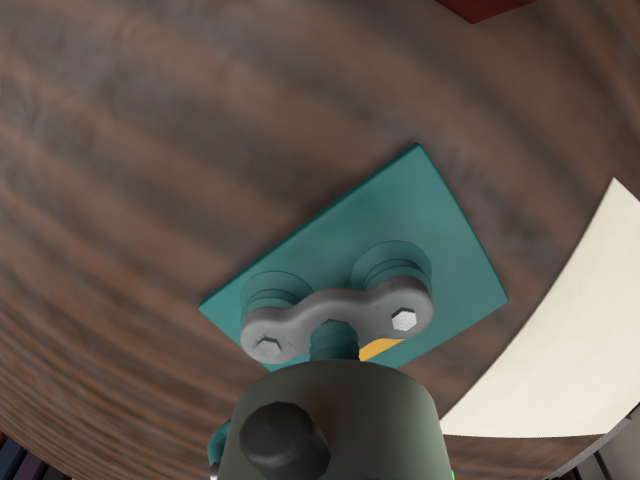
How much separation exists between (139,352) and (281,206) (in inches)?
6.80

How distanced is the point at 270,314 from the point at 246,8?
5.40 inches

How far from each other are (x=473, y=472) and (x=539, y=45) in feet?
1.47

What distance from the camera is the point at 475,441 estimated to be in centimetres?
27.5

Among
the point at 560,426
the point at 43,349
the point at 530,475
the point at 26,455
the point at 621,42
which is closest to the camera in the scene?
the point at 621,42

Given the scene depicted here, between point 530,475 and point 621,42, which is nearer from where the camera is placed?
point 621,42

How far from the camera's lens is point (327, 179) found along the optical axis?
164 millimetres

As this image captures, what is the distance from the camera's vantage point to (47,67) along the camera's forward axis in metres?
0.13

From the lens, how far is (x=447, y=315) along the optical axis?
0.19m

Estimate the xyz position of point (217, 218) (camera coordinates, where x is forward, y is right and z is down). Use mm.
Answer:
(174, -56, -12)

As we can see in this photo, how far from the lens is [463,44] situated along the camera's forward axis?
0.13 meters

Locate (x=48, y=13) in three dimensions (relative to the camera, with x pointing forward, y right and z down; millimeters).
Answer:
(117, -165, -137)

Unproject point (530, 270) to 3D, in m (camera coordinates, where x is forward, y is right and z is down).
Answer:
(0.184, 0.137, 0.020)

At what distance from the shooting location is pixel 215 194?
0.553ft

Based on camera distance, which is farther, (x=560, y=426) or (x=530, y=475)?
(x=530, y=475)

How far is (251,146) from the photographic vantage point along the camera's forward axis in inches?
6.19

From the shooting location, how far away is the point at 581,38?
119 millimetres

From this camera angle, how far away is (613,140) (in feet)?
0.47

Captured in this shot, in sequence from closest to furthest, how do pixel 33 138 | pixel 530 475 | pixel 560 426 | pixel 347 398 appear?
1. pixel 347 398
2. pixel 33 138
3. pixel 560 426
4. pixel 530 475

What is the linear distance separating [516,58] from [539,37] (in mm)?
21

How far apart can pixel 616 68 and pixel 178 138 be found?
26.1 centimetres

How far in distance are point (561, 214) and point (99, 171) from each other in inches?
11.08

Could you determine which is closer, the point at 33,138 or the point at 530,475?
the point at 33,138
